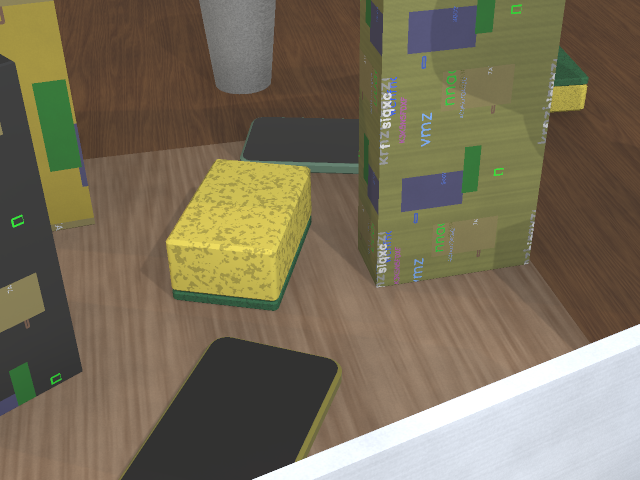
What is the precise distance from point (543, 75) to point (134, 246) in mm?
259

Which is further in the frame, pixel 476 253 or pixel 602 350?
pixel 476 253

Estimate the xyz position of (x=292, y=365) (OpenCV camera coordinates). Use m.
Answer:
(-0.014, 0.062, 0.444)

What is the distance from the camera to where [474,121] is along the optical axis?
462mm

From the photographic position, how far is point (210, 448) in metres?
0.399

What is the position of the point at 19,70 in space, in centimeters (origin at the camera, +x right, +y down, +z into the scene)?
(-16.8, -9.5, 50.2)

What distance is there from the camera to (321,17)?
0.872 metres

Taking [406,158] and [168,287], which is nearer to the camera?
[406,158]

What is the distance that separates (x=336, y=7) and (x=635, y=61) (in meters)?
0.293

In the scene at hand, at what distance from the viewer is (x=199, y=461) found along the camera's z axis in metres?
0.393

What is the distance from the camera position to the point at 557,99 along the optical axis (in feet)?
2.247

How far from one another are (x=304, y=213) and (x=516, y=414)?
28.5 cm

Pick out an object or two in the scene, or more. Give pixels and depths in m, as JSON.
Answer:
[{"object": "sponge", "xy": [241, 235], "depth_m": 0.483}]

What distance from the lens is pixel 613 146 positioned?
646 millimetres

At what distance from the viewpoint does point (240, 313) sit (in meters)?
0.492

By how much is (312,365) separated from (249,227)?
0.089m

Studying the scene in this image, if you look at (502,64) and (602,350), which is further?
(502,64)

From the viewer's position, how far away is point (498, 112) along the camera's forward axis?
46.3 centimetres
